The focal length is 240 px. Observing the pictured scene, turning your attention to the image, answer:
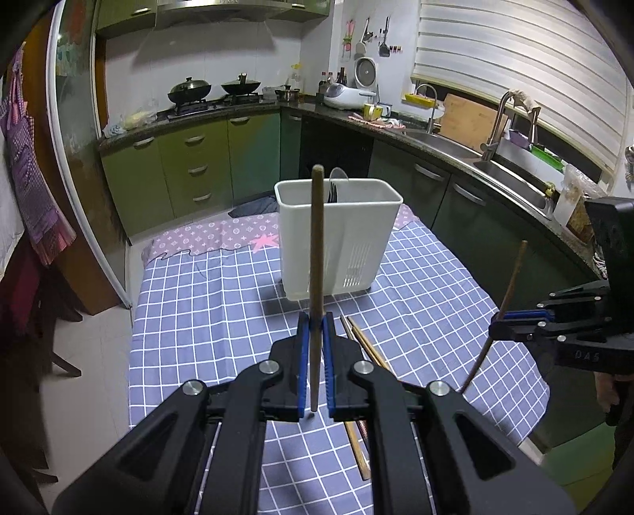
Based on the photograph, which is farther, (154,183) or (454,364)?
(154,183)

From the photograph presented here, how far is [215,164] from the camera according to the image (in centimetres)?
151.3

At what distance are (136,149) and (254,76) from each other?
4.025ft

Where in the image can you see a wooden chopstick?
(316, 258)

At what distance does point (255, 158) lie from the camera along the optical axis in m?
1.670

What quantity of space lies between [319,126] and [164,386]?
1400mm

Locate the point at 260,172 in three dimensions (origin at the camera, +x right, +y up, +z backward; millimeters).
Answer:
(-415, 684, -1779)

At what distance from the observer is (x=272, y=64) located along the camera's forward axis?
5.394 feet

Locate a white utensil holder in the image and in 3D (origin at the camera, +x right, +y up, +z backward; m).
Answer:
[340, 234], at (0.031, 0.030, -0.280)

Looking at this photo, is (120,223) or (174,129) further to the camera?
(120,223)

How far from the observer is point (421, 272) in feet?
1.360

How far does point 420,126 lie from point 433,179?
0.689 meters

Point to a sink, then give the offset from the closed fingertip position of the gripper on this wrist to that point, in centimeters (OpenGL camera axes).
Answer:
[475,151], offset (85.6, 61.6, -85.9)

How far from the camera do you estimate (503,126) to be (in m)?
0.814

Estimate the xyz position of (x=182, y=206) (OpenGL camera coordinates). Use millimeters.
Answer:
(-956, 396, -1562)

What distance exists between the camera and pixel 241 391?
6.7 centimetres

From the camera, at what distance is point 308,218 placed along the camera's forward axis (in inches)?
9.97

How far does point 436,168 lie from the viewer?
2.598 feet

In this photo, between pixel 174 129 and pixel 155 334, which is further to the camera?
pixel 174 129

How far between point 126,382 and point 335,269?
1169 millimetres
